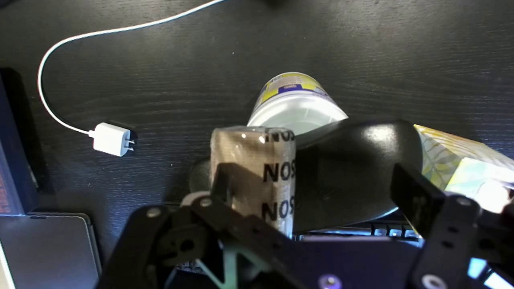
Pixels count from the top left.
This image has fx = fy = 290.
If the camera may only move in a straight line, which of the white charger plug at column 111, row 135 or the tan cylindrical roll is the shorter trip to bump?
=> the tan cylindrical roll
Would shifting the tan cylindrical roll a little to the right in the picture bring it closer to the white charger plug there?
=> no
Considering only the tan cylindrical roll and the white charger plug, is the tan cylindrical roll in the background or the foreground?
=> the foreground
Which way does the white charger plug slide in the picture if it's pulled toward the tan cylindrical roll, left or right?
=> right
